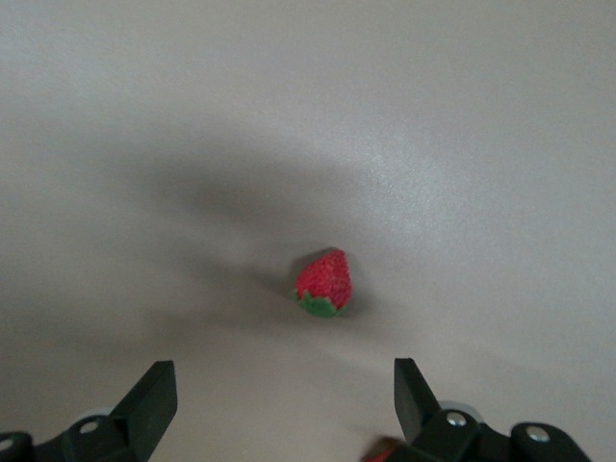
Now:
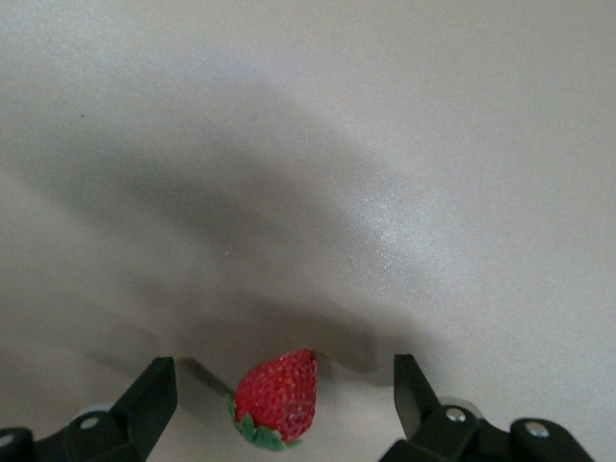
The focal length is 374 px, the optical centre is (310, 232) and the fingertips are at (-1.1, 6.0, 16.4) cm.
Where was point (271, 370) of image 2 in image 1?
[315, 263]
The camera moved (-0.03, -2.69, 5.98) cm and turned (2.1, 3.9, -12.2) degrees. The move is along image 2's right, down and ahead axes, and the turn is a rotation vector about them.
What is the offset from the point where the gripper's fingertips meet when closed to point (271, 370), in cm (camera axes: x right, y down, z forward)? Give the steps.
In image 1: (315, 263)
Lens distortion: small
With the camera's turn undone = (315, 263) rotated by (-2.1, -3.9, 12.2) degrees = (282, 274)
Parallax in y = 274 − 370 = -96 px
Pixels from centre = 274 − 232 = 42 px
Depth = (focal length × move down − pixels from centre × move ahead) ÷ parallax = (374 × (-2.69) − 42 × 5.98) ÷ (-96) = (-1006.06 − 251.16) ÷ (-96) = -1257.22 ÷ (-96) = 13.1 cm
Right of the camera = (x − centre x) × depth ÷ focal length = (271 − 310) × 13.1 ÷ 374 = -1.4 cm
Down from the camera = (y − centre y) × depth ÷ focal length = (370 − 232) × 13.1 ÷ 374 = 4.8 cm
Offset = (right, down, depth) − fingertips = (-1.4, 4.8, 13.1) − (-1.1, 6.0, 16.4) = (-0.3, -1.2, -3.3) cm
Between the fingers? maybe
